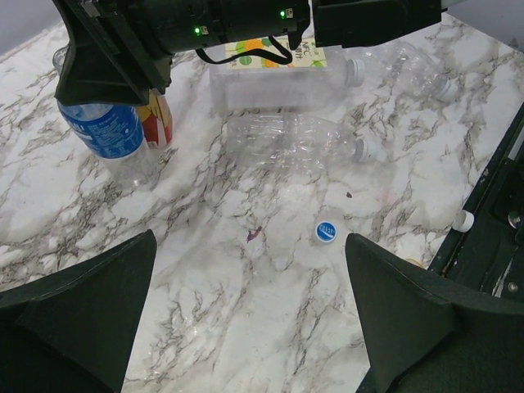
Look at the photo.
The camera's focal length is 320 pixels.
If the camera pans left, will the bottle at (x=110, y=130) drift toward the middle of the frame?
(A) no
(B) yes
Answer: (B) yes
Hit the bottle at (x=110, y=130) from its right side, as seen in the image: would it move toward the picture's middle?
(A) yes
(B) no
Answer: (B) no
